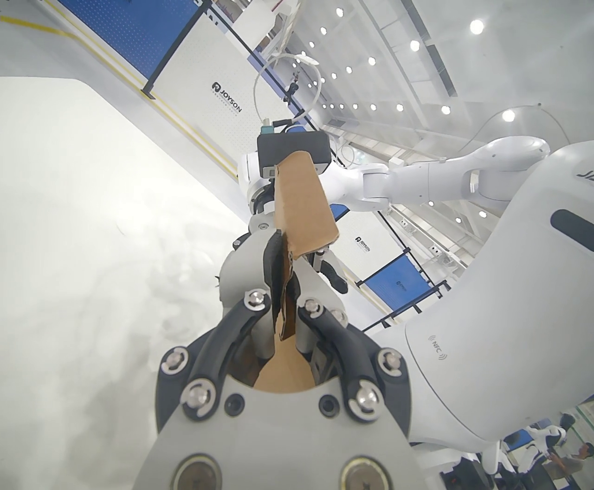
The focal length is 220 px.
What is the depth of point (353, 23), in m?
4.700
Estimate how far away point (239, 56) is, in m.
2.205
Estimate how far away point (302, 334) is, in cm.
9.1
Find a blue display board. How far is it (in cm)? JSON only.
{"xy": [399, 285], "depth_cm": 376.0}
